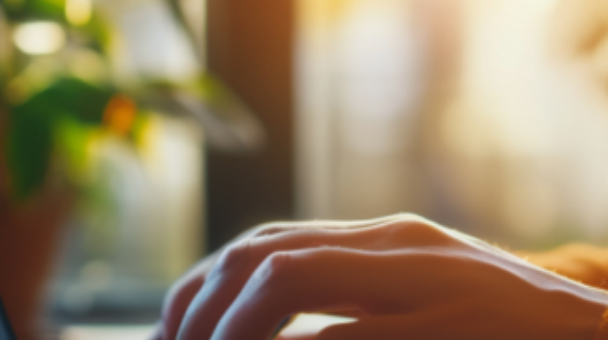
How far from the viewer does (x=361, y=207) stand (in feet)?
6.17

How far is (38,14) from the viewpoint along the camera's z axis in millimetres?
1204

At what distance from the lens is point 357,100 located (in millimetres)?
2051

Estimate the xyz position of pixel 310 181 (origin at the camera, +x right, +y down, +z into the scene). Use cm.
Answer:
(1, 2, 160)

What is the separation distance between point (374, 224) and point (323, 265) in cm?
7

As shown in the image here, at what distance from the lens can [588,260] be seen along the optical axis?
2.30 ft

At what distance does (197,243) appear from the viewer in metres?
1.59

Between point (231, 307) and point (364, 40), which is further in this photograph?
point (364, 40)

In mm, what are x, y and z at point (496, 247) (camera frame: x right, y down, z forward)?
(110, 44, 546)

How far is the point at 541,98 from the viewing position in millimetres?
2277

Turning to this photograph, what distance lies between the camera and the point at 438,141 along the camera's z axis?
2.44 m

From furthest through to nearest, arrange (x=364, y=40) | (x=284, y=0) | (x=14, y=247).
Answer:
(x=364, y=40) → (x=284, y=0) → (x=14, y=247)

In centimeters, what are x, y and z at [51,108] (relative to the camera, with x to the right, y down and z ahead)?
(-26, -6, 110)

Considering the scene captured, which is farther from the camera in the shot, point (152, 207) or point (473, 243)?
point (152, 207)

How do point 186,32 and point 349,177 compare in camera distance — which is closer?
point 186,32

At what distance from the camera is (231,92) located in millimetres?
1543

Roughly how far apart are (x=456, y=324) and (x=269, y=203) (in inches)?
42.4

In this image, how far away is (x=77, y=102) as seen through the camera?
1111 mm

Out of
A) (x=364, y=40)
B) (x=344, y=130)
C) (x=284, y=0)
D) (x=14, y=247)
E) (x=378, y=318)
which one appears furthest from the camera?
(x=364, y=40)

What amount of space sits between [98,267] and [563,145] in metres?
1.16

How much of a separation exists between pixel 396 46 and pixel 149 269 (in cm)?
98

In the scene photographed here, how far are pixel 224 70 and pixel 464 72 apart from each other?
94cm

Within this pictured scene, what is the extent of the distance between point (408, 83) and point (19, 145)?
147 centimetres
